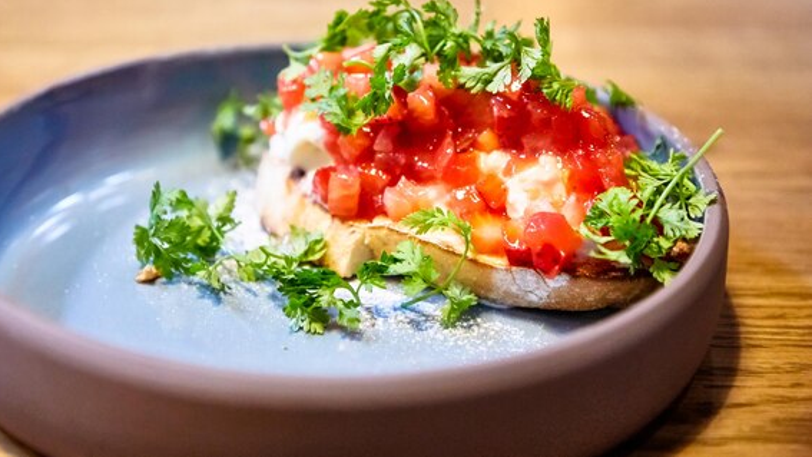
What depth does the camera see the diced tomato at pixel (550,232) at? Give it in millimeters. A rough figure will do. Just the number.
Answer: 407
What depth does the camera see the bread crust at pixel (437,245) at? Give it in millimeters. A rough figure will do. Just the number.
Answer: 420
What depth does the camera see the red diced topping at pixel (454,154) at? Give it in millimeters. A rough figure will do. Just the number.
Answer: 427
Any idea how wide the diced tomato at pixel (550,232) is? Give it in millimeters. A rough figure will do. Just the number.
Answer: 15
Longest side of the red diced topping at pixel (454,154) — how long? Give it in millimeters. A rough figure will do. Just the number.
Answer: 99
